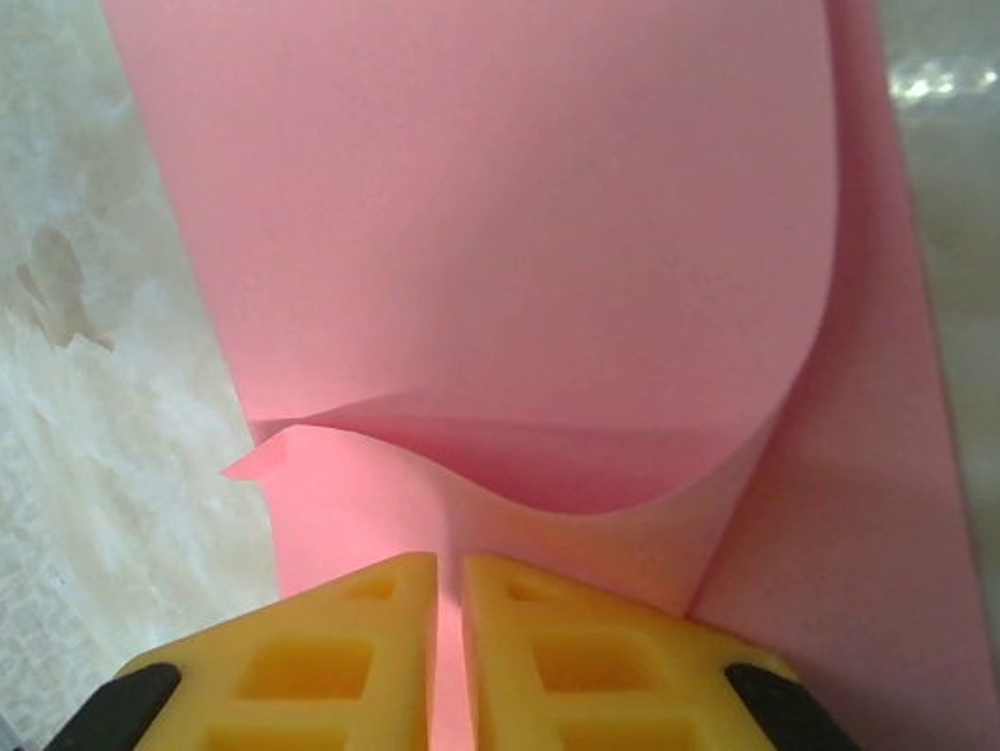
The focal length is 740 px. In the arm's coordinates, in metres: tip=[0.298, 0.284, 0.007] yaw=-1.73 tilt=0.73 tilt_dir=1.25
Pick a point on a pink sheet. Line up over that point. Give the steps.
Pink sheet: at (492, 122)
Spot straight below the gripper: (462, 584)
Offset right in the image ≈ 0.006 m
Offset up in the image ≈ 0.058 m
Image right, in the arm's axes = (cos(yaw), sin(yaw)) = (cos(-1.73), sin(-1.73)) = (-0.159, -0.987)
Image up, in the arm's axes = (-sin(yaw), cos(yaw)) = (0.987, -0.159)
Move = offset right * image right + offset up * image up = 0.006 * (-0.159, -0.987) + 0.058 * (0.987, -0.159) = (0.056, -0.015) m
New position = tip + move = (0.298, 0.284) + (0.056, -0.015) = (0.354, 0.269) m
Length of the move = sqrt(0.056^2 + (-0.015)^2) = 0.058 m
Lined up to begin with (within 0.02 m)? 0.058 >= 0.02, so no
